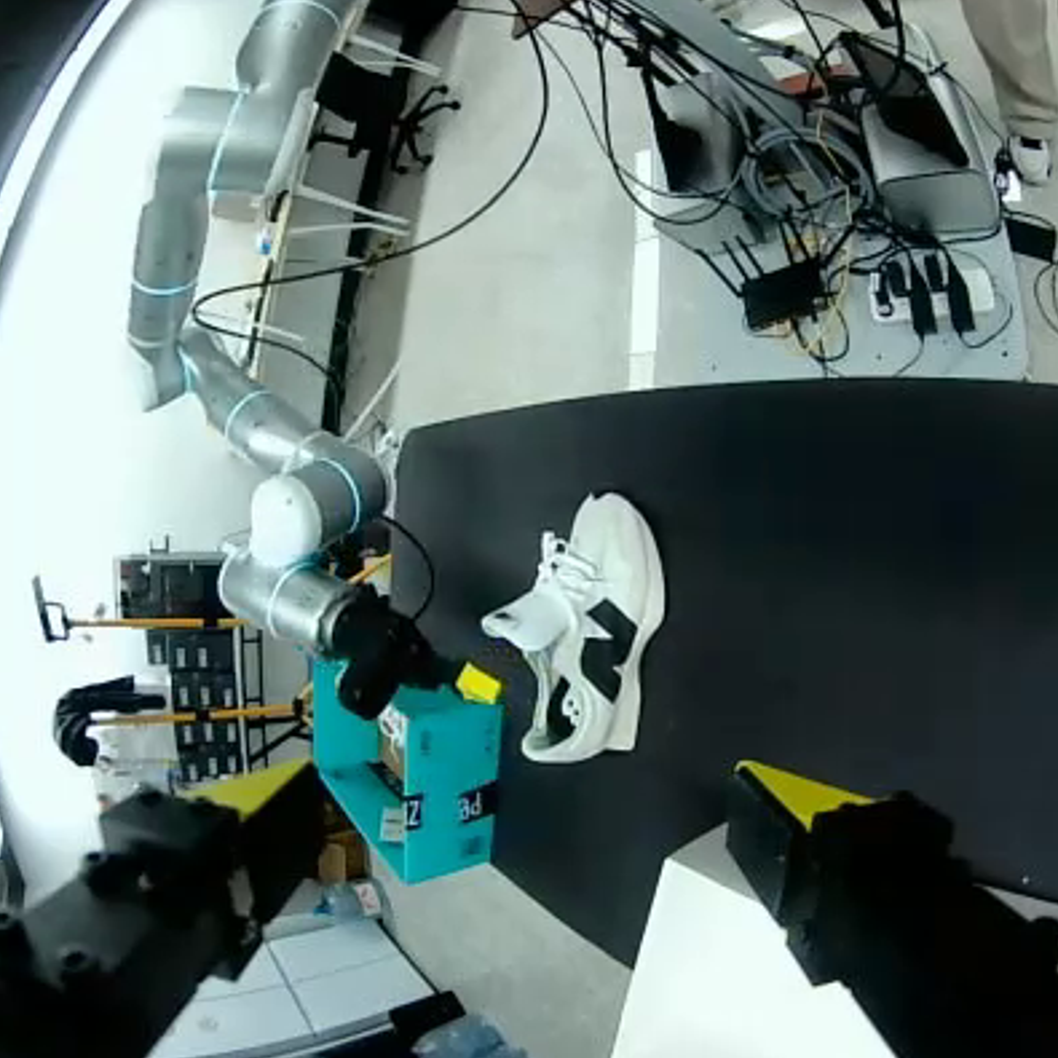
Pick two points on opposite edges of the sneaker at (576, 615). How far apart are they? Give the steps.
Actual size ≈ 23.1 cm
Endpoints: (558, 540), (608, 748)
Size in pixels = √((608 - 558)² + (748 - 540)²) = 214 px
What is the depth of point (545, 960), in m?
1.884
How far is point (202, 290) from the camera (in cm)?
278.3
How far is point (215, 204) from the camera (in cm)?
259.0
